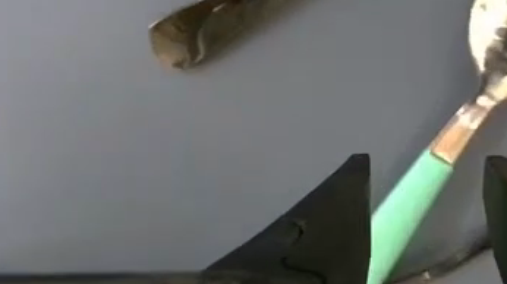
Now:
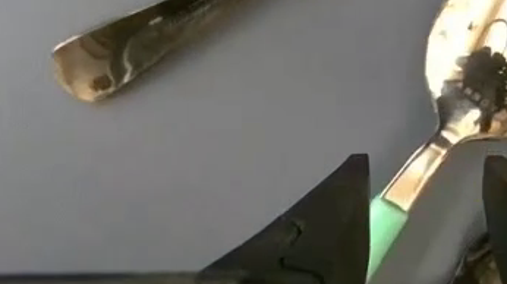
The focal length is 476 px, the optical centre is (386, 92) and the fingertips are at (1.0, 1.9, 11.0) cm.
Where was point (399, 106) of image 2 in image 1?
[445, 70]
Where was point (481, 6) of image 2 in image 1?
out of view
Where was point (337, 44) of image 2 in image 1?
[391, 18]
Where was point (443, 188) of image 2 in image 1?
[484, 144]
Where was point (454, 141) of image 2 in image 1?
[496, 99]
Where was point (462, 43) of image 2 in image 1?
[500, 15]
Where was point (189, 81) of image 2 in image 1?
[263, 53]
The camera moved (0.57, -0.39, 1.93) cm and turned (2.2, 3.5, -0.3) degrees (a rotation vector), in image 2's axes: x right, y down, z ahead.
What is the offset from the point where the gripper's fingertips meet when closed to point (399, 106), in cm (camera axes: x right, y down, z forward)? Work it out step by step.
Same point in image 1: (445, 70)
Lens distortion: small
Corrected for the turn = (445, 70) rotated by (-2.2, -3.5, 0.3) degrees = (416, 89)
Disparity in x = 416 - 399 = 17 px
Pixels from centre = 416 - 386 = 30 px
Depth = (focal length × move right - pixels from centre × move ahead) / disparity = (476 × 0.57 - 30 × 1.93) / 17 = (271.32 - 57.9) / 17 = 213.42 / 17 = 12.6 cm
Right of the camera = (x - centre x) × depth / focal length = (399 - 386) × 12.6 / 476 = 0.3 cm
Down from the camera = (y - centre y) × depth / focal length = (106 - 92) × 12.6 / 476 = 0.4 cm
From the fingertips = (right, down, depth) - fingertips = (0.3, 0.4, 12.6) - (1.0, 1.9, 11.0) = (-0.7, -1.5, 1.6) cm
Between the fingers? no
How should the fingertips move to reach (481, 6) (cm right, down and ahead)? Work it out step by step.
Same point in image 1: out of view, so can't triangulate
Depth ≈ 11.6 cm
Right of the camera = (x - centre x) × depth / focal length = (481 - 386) × 11.6 / 476 = 2.3 cm
Down from the camera = (y - centre y) × depth / focal length = (6 - 92) × 11.6 / 476 = -2.1 cm
From the fingertips = (right, down, depth) - fingertips = (2.3, -2.1, 11.6) - (1.0, 1.9, 11.0) = (1.3, -4.0, 0.6) cm
Between the fingers? no
